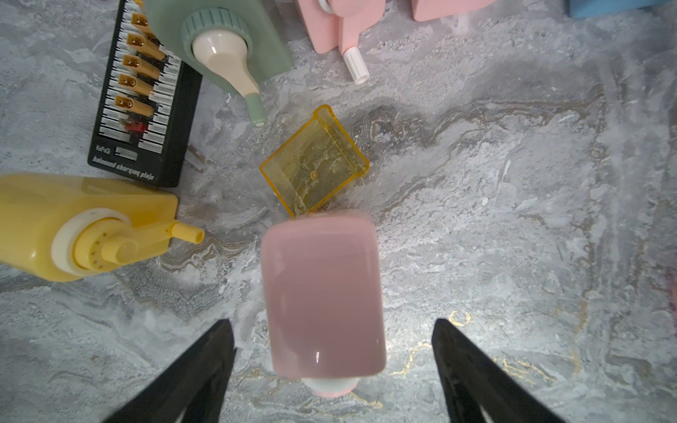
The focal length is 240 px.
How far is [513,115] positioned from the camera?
0.524 feet

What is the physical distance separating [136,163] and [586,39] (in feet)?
1.058

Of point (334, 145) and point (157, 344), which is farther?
point (157, 344)

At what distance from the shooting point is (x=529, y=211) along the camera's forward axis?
0.523ft

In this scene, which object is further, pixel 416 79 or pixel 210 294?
pixel 210 294

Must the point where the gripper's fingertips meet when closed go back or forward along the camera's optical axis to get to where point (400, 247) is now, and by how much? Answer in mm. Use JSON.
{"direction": "forward", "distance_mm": 77}

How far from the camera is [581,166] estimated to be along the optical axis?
0.507 ft

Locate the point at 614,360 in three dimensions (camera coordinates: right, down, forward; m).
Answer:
(0.182, 0.098, 0.154)

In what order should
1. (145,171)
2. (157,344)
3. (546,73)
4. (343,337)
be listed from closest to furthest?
1. (343,337)
2. (546,73)
3. (145,171)
4. (157,344)

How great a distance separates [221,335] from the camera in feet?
0.288

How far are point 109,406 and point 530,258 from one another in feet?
1.186

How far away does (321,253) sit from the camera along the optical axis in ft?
0.331

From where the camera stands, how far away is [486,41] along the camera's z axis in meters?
0.161

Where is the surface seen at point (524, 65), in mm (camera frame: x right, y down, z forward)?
(128, -84, 158)

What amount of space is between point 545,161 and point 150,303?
0.320 metres

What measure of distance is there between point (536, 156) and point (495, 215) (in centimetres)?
4.5

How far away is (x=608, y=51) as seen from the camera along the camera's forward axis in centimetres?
15.1

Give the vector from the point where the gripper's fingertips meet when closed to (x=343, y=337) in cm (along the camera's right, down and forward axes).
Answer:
(0.4, 0.4, 0.5)

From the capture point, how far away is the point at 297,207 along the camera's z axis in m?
0.182

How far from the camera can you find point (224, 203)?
0.191 meters

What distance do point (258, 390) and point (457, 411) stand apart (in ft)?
0.562

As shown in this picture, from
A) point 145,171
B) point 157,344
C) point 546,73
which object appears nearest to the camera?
point 546,73

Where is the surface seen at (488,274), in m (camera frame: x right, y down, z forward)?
(0.107, 0.049, 0.164)

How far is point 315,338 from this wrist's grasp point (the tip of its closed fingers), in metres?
0.011

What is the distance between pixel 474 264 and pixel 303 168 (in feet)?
0.453

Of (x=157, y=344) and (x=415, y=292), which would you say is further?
(x=157, y=344)

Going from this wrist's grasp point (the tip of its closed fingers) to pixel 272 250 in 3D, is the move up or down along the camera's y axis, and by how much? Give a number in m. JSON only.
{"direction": "up", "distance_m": 0.030}
